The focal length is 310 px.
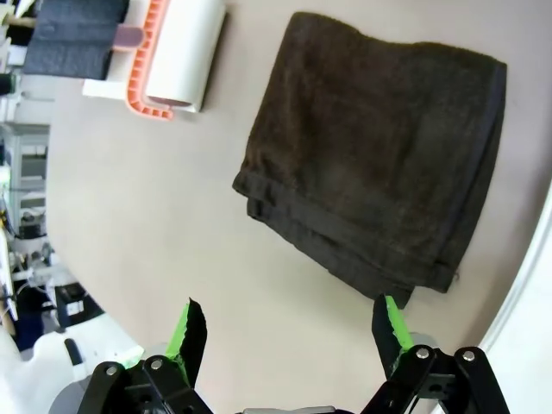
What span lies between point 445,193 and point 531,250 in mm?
66

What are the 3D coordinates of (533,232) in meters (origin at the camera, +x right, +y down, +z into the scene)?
(0.160, 0.012, 0.150)

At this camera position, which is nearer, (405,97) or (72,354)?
(405,97)

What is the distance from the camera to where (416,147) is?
0.183 metres

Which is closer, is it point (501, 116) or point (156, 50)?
point (501, 116)

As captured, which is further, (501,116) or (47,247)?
(47,247)

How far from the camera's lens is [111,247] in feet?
1.317

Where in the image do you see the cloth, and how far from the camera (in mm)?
[371,165], 199 mm

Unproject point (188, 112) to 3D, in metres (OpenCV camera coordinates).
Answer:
(-0.087, -0.100, 0.294)

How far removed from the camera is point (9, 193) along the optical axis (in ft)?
4.418

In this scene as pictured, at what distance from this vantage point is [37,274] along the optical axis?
1651mm

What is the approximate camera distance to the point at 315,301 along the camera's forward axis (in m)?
0.239

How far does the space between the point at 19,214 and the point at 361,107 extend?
2.070m

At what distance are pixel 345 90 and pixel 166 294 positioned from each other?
0.937ft

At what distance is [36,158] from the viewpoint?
5.336ft

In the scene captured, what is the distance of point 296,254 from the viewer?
24.5 centimetres

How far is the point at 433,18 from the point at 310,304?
9.18 inches

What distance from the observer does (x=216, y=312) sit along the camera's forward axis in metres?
0.299
